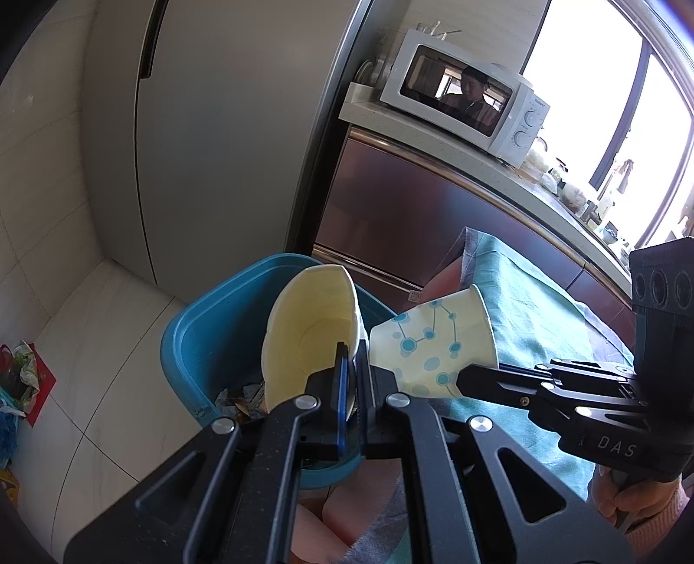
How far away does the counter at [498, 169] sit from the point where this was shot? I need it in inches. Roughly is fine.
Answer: 19 in
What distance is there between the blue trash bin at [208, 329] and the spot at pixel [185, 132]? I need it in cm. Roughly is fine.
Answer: 49 cm
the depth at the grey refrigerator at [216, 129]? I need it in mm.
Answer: 436 mm
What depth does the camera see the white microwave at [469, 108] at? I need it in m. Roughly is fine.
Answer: 0.55 m
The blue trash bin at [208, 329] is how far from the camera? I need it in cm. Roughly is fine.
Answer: 23 cm
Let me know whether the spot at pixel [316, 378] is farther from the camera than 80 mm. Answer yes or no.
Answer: yes
